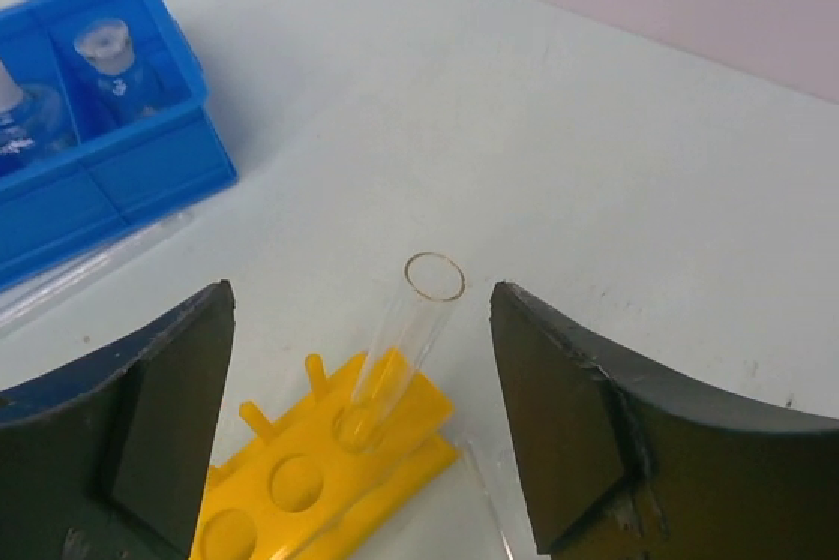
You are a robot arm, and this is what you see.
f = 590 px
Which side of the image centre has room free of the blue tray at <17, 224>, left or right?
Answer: right
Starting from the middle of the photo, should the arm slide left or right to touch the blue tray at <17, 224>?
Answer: left
